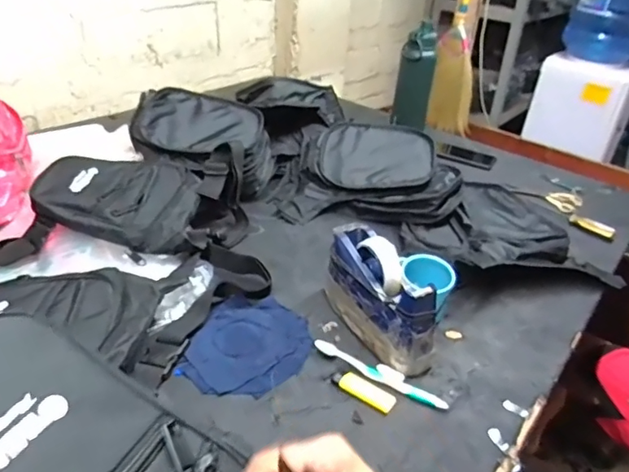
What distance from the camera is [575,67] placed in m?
1.701

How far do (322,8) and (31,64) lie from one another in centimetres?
92.6

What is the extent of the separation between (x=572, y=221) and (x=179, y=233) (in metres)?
0.761

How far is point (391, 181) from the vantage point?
0.957 m

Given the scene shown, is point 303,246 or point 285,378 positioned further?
point 303,246

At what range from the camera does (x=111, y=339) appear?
1.993 ft

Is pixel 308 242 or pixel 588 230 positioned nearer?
pixel 308 242

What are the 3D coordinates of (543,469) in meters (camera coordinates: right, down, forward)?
(0.658, 0.671, 1.468)

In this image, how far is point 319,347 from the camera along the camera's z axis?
2.226ft

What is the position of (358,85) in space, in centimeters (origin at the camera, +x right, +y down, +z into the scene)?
(18.7, -63.8, 217.1)

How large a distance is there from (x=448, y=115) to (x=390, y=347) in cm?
146.6

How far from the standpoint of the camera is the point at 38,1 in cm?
115.7

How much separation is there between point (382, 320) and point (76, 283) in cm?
39.9

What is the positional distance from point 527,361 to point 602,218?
2.106ft

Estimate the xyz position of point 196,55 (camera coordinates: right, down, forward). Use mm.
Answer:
(-348, -532, 1513)

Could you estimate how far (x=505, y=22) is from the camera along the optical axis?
2.226 m

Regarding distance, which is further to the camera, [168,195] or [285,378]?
[168,195]

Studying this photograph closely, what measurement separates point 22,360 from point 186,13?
1347 mm

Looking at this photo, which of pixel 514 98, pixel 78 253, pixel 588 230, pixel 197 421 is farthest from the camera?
pixel 514 98

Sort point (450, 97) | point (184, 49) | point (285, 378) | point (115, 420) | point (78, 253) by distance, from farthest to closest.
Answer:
point (450, 97)
point (184, 49)
point (78, 253)
point (285, 378)
point (115, 420)

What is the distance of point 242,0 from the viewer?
5.113 ft

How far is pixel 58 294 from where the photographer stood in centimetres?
65.4

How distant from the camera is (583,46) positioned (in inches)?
68.65
